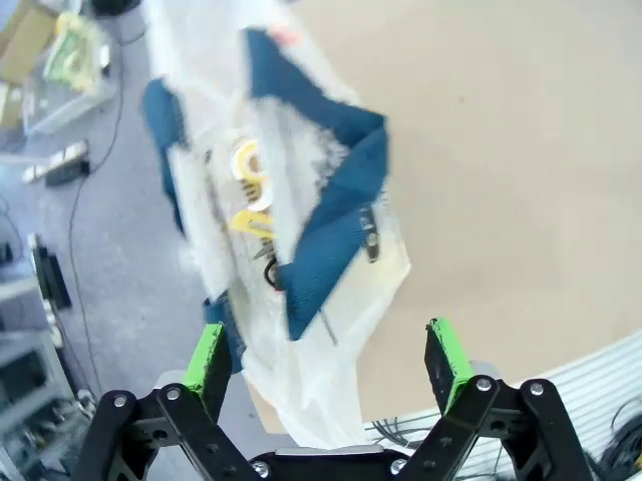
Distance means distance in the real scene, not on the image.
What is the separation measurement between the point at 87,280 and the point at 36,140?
82.0 centimetres

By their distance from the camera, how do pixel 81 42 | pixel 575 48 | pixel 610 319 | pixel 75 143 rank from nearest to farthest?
1. pixel 575 48
2. pixel 610 319
3. pixel 81 42
4. pixel 75 143

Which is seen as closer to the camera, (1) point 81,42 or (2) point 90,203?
(1) point 81,42

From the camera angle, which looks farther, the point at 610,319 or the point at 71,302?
the point at 71,302

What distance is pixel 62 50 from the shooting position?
100.2cm

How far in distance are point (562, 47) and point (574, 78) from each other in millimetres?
48

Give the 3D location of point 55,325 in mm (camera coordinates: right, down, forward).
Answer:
(-1440, 434, 1573)

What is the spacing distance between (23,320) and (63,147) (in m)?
1.08

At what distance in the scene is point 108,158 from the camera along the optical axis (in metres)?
1.41

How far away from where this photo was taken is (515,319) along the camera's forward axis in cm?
44.5

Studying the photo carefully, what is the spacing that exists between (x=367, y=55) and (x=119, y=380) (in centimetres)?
186.1

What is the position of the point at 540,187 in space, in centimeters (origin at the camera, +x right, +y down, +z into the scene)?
(28.9, -7.6, 41.5)

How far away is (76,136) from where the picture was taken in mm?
1420

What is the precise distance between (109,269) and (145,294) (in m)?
0.23

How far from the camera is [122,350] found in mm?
1555

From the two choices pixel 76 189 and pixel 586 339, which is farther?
pixel 76 189

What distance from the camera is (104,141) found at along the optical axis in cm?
140.4

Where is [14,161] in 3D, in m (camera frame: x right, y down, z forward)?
(-1.494, -0.408, 1.286)

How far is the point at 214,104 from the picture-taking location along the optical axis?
1.441 feet

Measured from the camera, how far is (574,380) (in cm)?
58.1

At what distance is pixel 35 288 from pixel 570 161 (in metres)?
2.25

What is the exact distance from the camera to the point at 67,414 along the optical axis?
150.4 centimetres

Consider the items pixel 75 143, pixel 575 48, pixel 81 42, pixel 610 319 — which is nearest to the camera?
pixel 575 48
